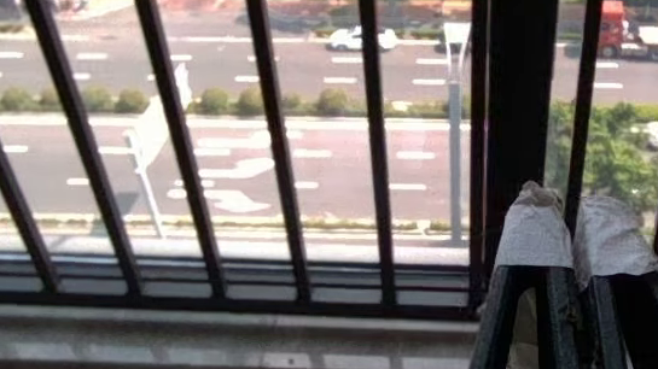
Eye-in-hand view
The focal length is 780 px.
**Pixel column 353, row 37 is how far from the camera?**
101cm.

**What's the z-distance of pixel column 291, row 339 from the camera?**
122cm.

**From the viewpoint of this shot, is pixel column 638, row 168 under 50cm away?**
No.

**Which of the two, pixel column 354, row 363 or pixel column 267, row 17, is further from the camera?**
Pixel column 354, row 363.

